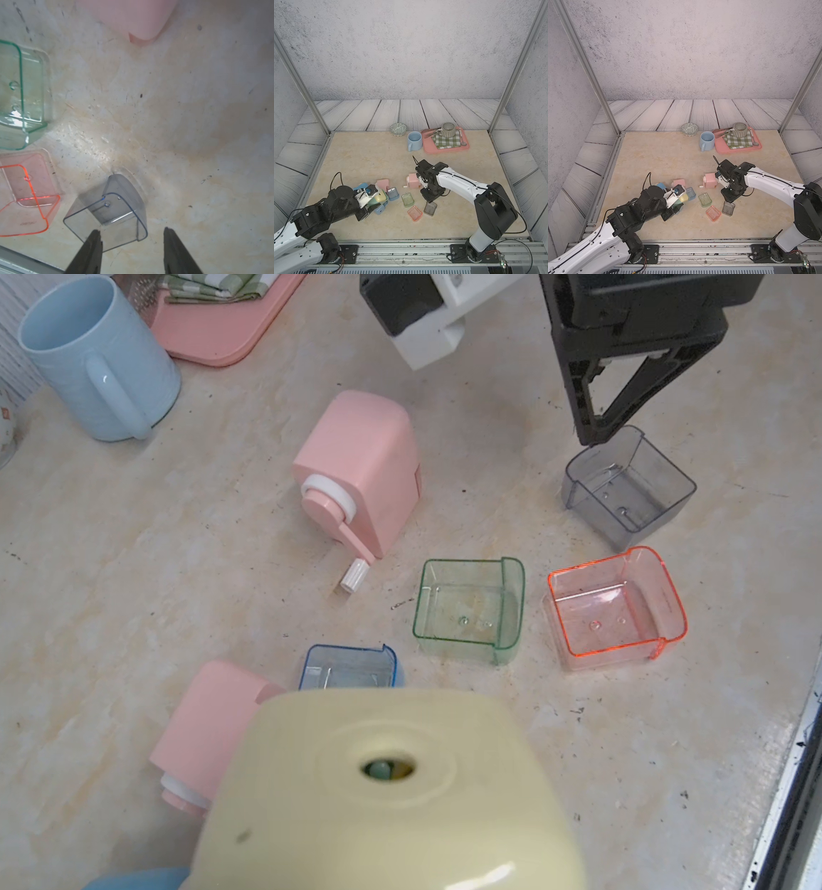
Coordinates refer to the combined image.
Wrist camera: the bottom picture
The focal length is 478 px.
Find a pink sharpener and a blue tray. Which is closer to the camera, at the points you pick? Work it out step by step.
Pink sharpener: pixel (208, 730), depth ≈ 23.8 cm
Blue tray: pixel (346, 664), depth ≈ 29.2 cm
Comparison: 23.8 < 29.2
Closer to the camera: pink sharpener
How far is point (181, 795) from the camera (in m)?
0.243
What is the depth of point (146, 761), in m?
0.296
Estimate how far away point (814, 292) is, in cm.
35.4
